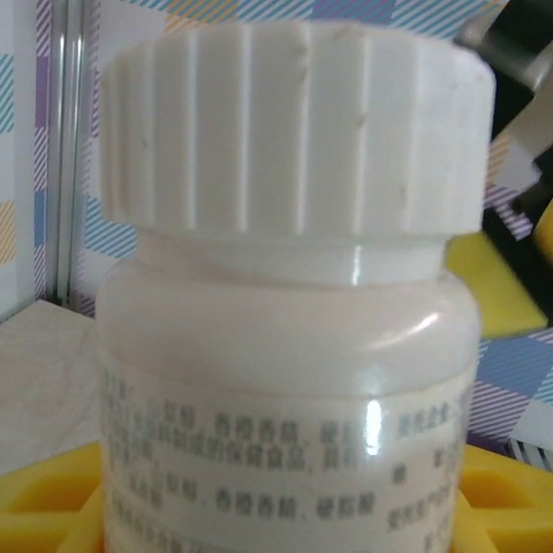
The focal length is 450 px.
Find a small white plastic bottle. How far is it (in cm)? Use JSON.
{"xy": [293, 166], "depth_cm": 4.3}
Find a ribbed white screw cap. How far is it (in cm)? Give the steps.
Location: (267, 131)
Edges: (295, 239), (298, 22)
Apparent size = √((298 − 295)² + (239 − 22)²) = 217 px
True size ≈ 2.0 cm
Depth = focal length × true size ÷ apparent size = 450 × 2.0 ÷ 217 = 4.1 cm
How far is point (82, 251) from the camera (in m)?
0.72
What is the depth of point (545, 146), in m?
0.20
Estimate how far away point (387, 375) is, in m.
0.05
